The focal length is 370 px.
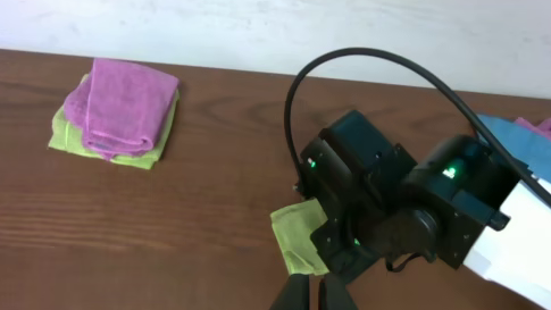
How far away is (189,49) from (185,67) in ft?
0.110

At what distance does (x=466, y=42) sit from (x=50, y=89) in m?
0.748

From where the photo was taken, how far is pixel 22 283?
47.2 centimetres

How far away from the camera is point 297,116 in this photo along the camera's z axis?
669mm

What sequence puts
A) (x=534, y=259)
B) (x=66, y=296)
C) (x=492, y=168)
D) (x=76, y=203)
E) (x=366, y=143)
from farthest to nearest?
(x=76, y=203)
(x=66, y=296)
(x=366, y=143)
(x=492, y=168)
(x=534, y=259)

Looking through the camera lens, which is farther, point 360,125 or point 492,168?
point 360,125

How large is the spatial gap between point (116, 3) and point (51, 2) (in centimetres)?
10.0

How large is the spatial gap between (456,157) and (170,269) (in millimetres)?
396

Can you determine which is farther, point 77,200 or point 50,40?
point 50,40

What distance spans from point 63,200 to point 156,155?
136 millimetres

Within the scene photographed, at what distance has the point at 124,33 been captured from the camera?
0.674 m

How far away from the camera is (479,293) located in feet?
1.713

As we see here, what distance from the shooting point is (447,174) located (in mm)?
234

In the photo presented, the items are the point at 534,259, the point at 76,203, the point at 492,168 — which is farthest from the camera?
the point at 76,203

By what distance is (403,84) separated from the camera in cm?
75.5

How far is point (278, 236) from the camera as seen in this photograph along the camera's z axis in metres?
0.522

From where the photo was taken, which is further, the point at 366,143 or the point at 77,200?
the point at 77,200

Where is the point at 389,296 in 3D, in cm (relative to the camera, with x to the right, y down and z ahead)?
(16.2, 20.2, 50.7)

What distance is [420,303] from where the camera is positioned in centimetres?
50.6

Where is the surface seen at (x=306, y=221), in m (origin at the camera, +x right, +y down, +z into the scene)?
(0.045, 0.096, 0.525)

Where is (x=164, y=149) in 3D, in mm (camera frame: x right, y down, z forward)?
(-174, -9, 600)

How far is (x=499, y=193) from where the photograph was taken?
228 millimetres

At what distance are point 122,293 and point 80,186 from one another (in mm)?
171
